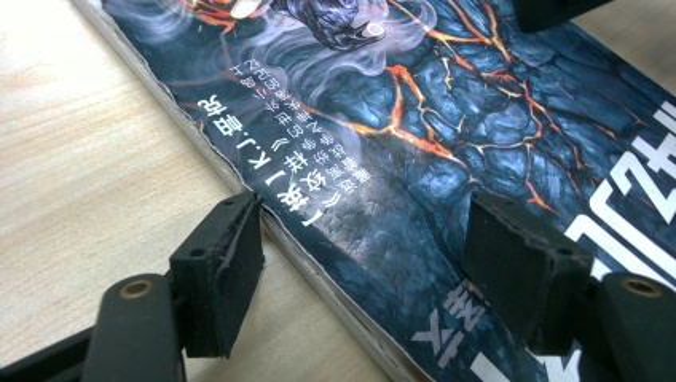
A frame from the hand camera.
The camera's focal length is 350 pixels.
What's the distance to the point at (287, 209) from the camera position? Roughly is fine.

Around 0.09 m.

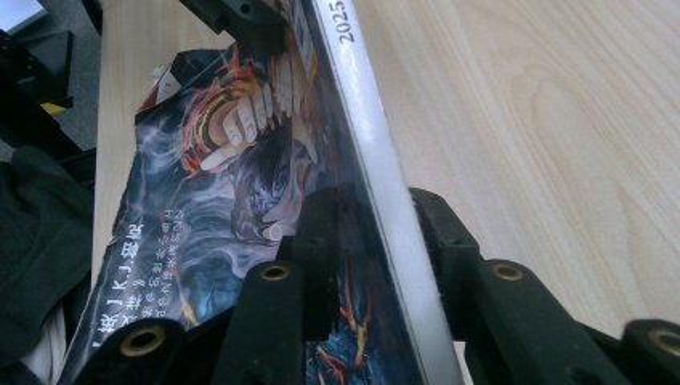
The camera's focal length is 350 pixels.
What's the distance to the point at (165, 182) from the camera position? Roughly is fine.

Around 0.19 m.

